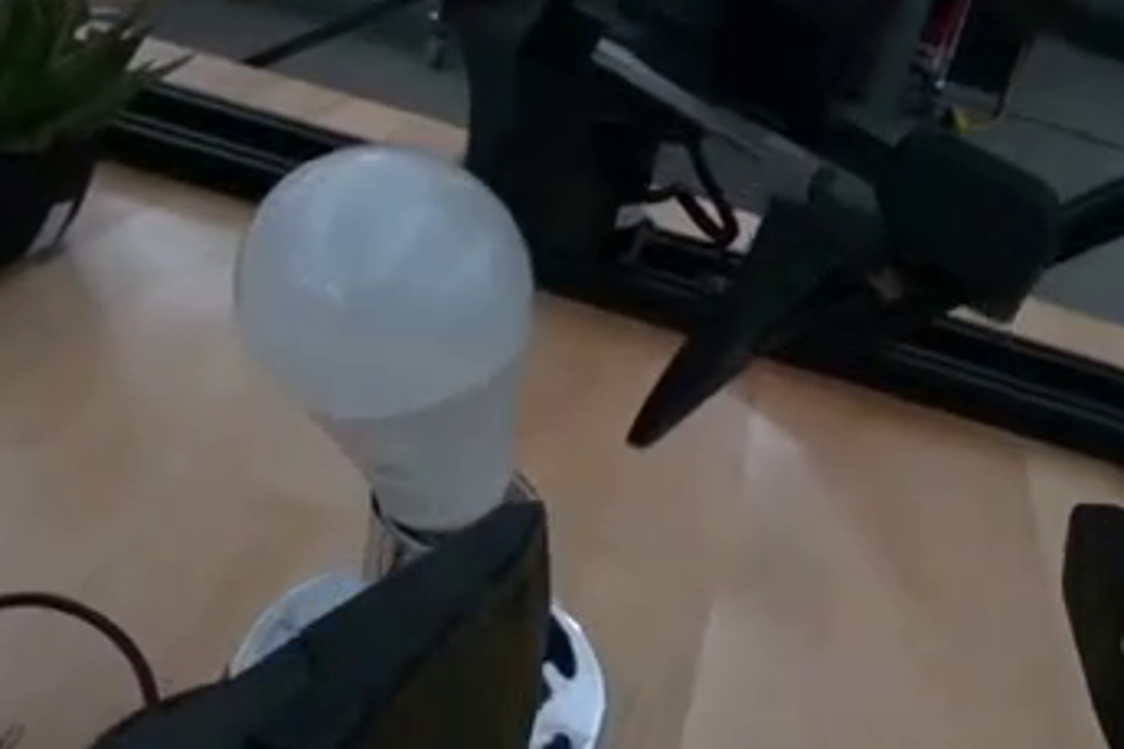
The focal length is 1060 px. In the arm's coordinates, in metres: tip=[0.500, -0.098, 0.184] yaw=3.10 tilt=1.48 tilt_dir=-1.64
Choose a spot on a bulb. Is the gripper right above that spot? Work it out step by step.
Bulb: at (387, 305)
Spot straight below the gripper: below the picture
Gap right in the picture ≈ -0.065 m
Gap up in the picture ≈ 0.093 m
Picture right, in the arm's axes = (cos(yaw), sin(yaw)) = (cos(3.10), sin(3.10)) = (-0.999, 0.042)
Picture up, in the arm's axes = (-sin(yaw), cos(yaw)) = (-0.042, -0.999)
Move = gap right × picture right + gap up × picture up = -0.065 × (-0.999, 0.042) + 0.093 × (-0.042, -0.999) = (0.061, -0.096) m
Target = tip + move = (0.500, -0.098) + (0.061, -0.096) = (0.561, -0.194) m
Length of the move = √(0.061² + (-0.096)²) = 0.114 m
Lined up (within 0.02 m)? 0.114 ≥ 0.02, so no
